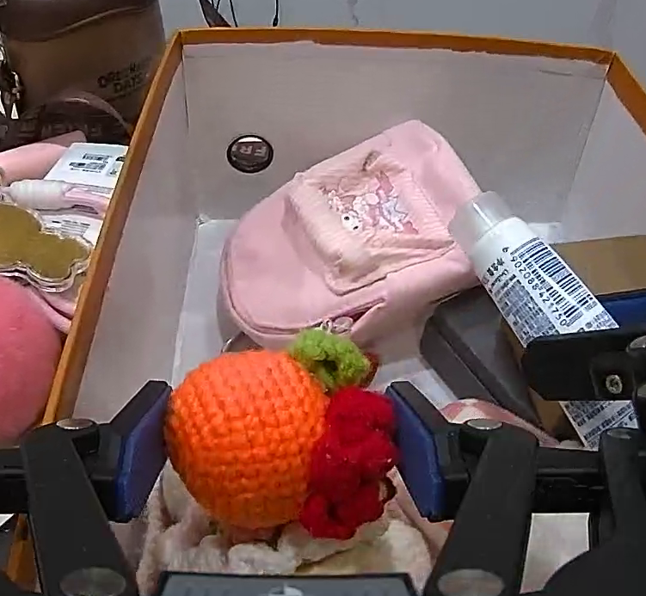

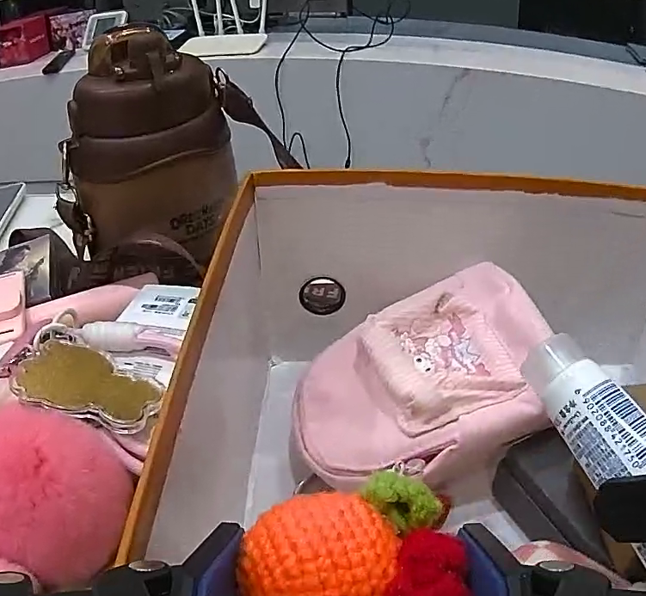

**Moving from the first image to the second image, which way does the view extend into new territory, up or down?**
up

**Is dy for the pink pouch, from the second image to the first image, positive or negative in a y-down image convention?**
negative

